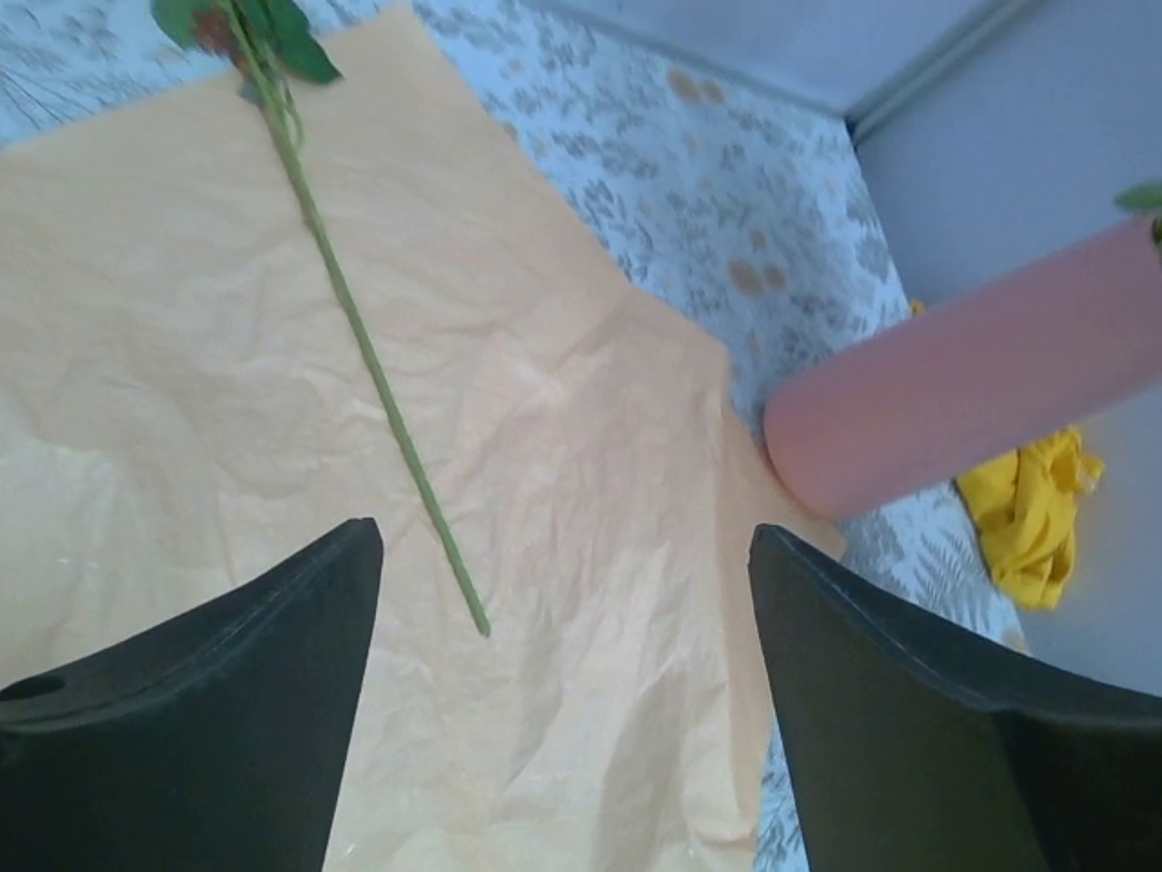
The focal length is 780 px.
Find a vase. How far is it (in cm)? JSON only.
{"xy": [1099, 322], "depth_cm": 42.3}
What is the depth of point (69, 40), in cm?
41.1
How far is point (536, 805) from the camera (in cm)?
40.0
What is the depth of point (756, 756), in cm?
46.4
